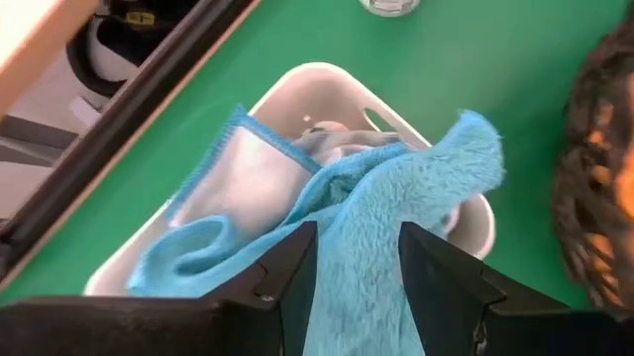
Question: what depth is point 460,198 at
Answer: I'd say 5.0 inches.

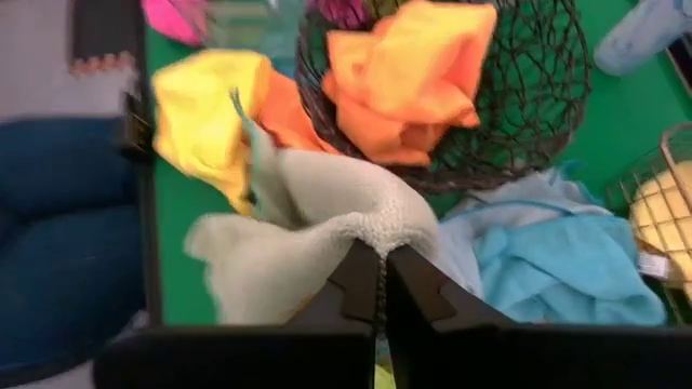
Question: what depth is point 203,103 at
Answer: I'd say 16.6 inches.

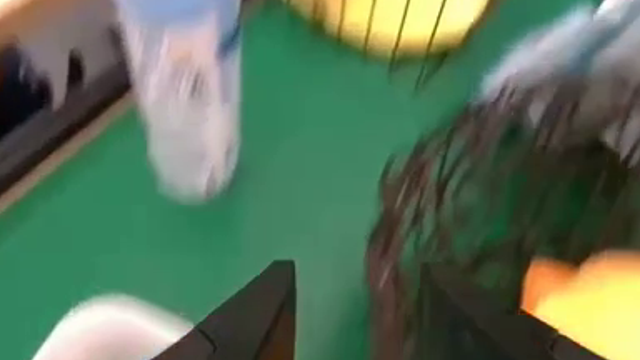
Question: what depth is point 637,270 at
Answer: I'd say 9.4 inches.

